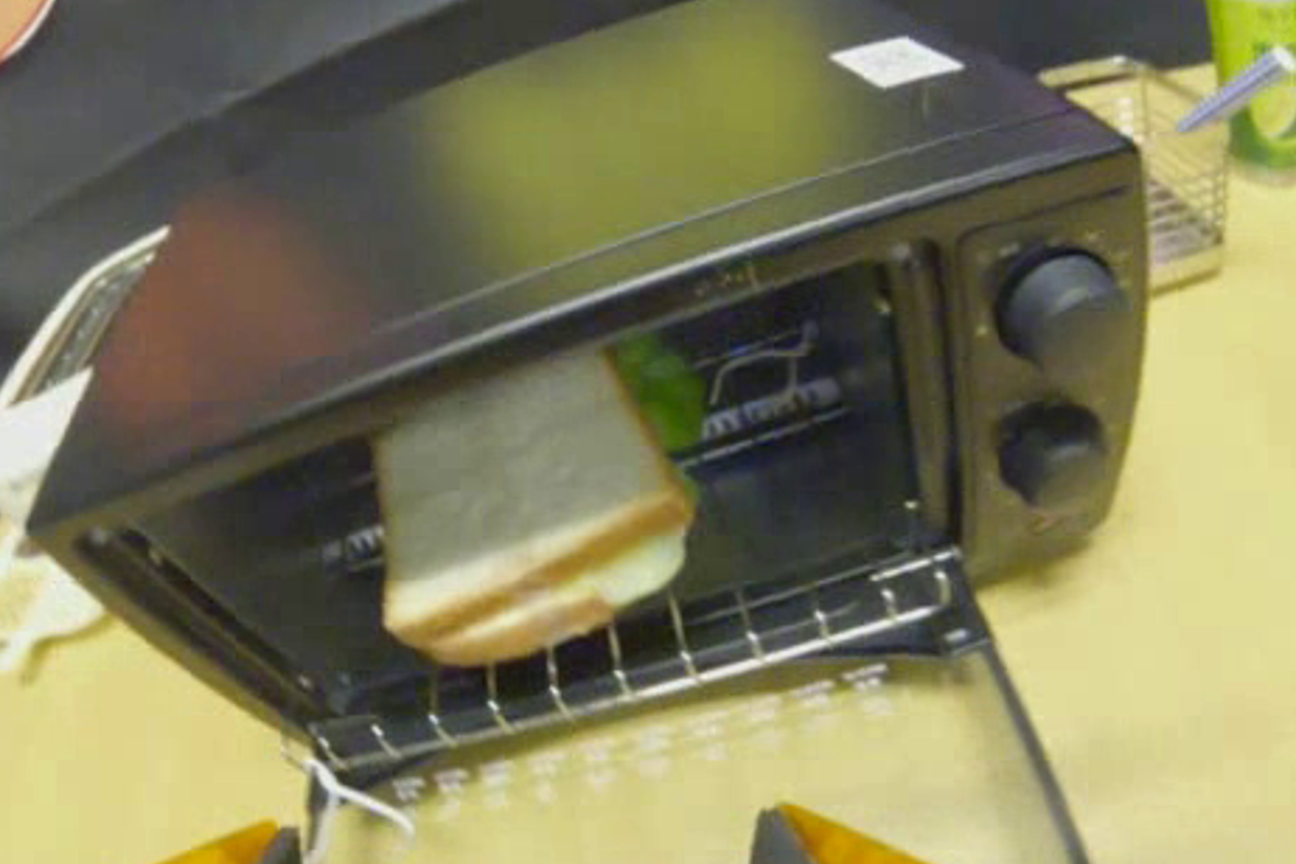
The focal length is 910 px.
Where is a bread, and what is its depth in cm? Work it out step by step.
Location: (525, 503)
Edge pixels: (385, 563), (666, 457)
Size in the image = sqrt((666 - 385)**2 + (563 - 457)**2) = 300 px
True size ~ 9.6 cm
Depth = focal length * true size / size in the image = 910 * 9.6 / 300 = 29.1 cm
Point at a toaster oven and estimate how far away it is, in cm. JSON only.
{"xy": [646, 326], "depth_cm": 20.1}
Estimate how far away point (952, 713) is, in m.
0.277
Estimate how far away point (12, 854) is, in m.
0.383
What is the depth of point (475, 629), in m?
0.276
